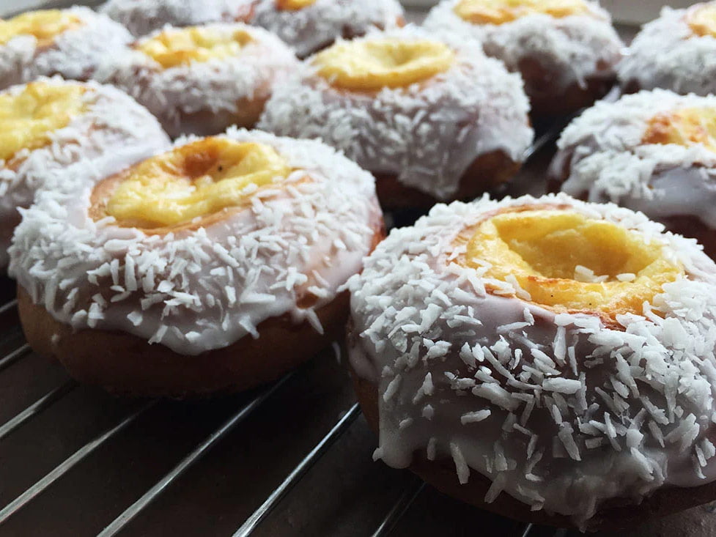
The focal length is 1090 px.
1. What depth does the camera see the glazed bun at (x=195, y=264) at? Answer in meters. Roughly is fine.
around 0.26 m
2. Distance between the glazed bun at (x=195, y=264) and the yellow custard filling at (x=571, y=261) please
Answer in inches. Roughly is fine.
around 3 in
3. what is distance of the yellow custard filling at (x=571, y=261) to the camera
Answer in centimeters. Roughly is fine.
around 24 cm
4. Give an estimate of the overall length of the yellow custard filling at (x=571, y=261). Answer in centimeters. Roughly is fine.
around 5 cm
